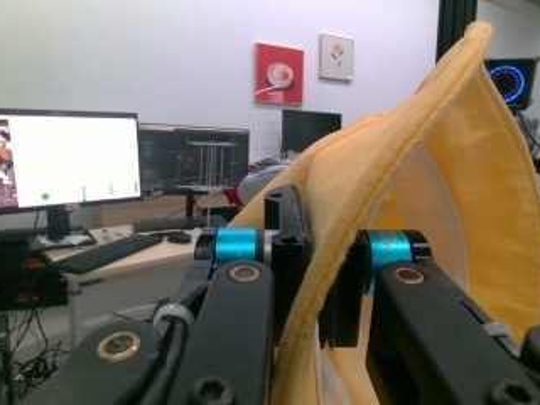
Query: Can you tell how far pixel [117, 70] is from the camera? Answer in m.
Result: 2.68 m.
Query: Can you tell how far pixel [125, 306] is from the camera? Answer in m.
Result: 1.64 m.
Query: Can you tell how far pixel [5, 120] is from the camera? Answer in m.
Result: 1.25 m.
